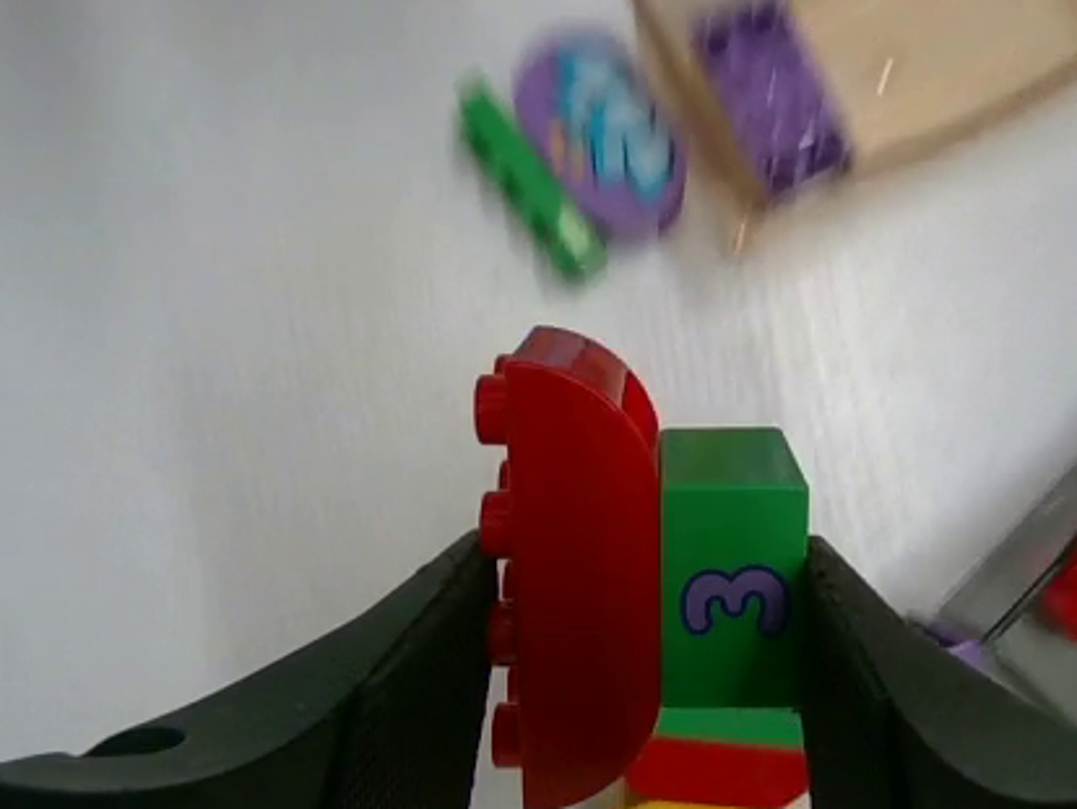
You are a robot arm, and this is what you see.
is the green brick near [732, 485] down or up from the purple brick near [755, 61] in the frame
down
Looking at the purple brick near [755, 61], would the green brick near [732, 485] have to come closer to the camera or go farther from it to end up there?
farther
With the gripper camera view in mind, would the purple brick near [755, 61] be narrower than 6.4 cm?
yes
